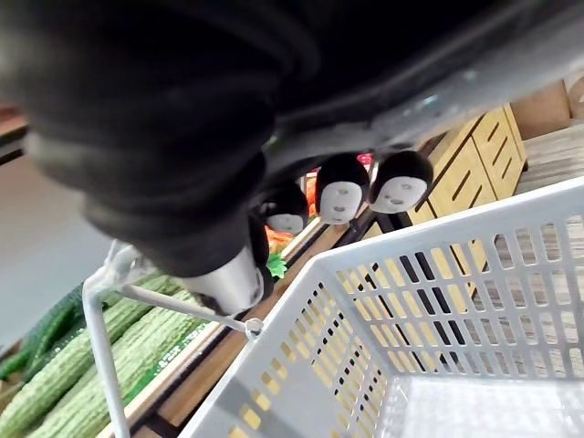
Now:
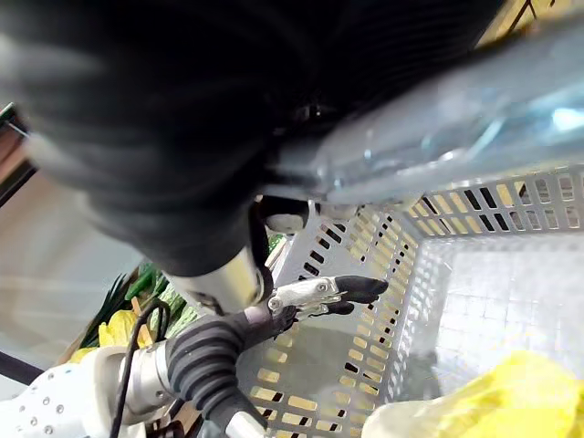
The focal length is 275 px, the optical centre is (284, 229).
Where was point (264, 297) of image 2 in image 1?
on the gripper
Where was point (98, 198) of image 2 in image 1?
on the gripper
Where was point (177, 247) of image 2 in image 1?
on the gripper
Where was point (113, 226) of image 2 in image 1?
on the gripper
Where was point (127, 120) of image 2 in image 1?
on the gripper
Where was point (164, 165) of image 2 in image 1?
on the gripper
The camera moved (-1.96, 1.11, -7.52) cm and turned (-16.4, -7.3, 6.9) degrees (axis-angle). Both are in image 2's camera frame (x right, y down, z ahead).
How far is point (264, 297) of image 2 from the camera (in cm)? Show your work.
Same point in image 1: it moves with the camera, so can't triangulate
Depth by eye ≈ 11.3 cm
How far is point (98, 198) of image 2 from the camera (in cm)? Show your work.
Same point in image 1: it moves with the camera, so can't triangulate
Depth by eye ≈ 5.8 cm
